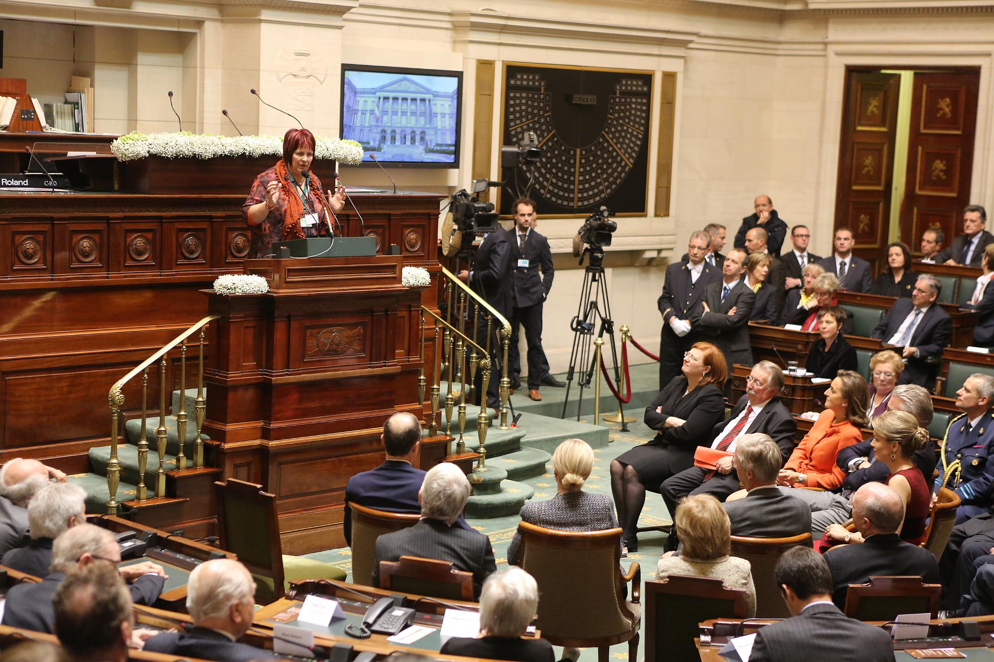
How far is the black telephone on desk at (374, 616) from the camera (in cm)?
367.4
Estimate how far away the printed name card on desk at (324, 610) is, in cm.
374.0
